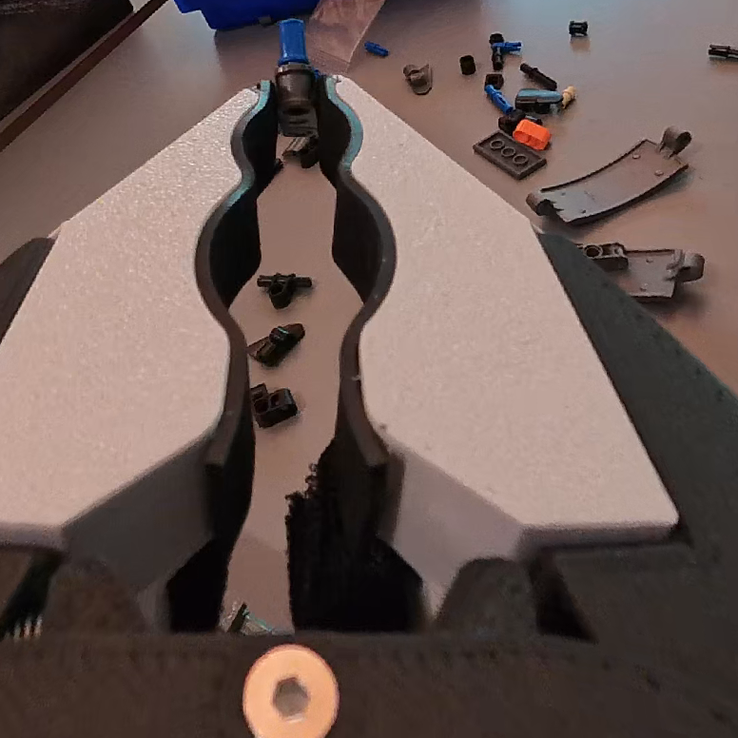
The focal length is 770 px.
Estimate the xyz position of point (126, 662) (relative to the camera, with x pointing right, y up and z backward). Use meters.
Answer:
(-0.017, -0.018, -0.056)

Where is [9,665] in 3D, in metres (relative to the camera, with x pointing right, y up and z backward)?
(-0.024, -0.019, -0.056)

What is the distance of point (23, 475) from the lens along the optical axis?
0.227 feet

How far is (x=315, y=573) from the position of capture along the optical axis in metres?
0.253

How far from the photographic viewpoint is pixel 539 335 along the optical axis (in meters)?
0.085

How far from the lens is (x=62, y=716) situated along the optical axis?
2.13 inches

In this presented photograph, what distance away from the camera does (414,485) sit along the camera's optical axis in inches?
2.86

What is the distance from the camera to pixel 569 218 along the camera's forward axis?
1.000ft

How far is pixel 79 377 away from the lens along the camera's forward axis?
0.076 metres

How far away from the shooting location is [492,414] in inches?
3.05

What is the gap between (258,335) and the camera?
0.316 metres
